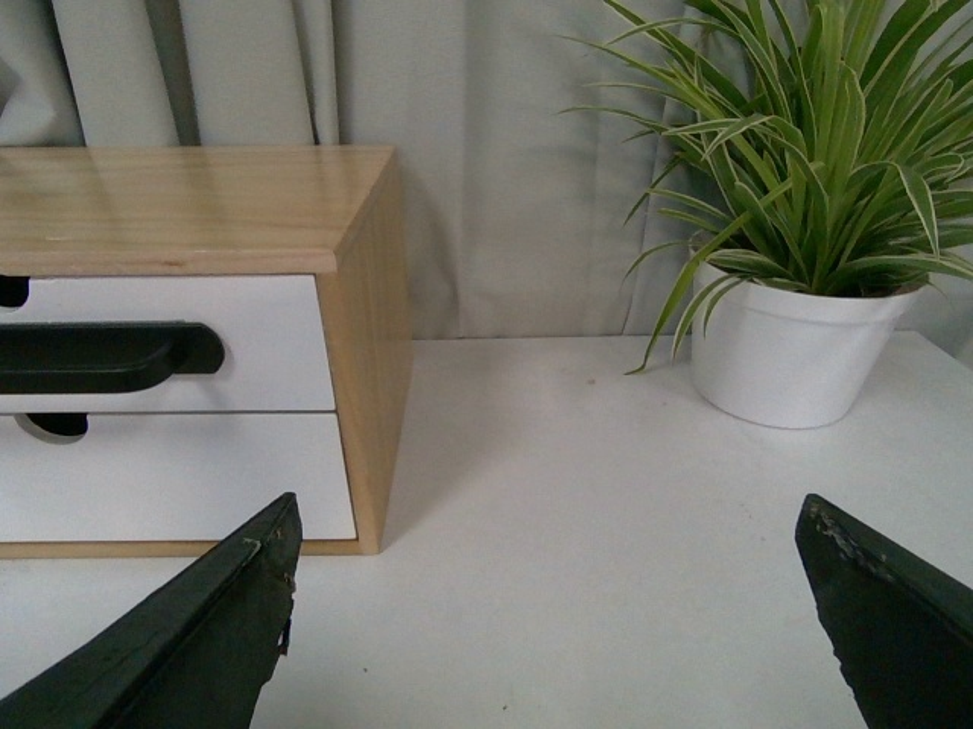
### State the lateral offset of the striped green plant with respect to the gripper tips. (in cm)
Right by 22.9 centimetres

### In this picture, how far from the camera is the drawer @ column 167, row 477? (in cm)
Approx. 34.9 centimetres

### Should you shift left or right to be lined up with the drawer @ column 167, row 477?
Left

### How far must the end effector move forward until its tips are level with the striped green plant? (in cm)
Approx. 35.3 centimetres

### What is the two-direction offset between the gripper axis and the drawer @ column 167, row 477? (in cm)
Left by 19.4 centimetres, down by 15.9 centimetres

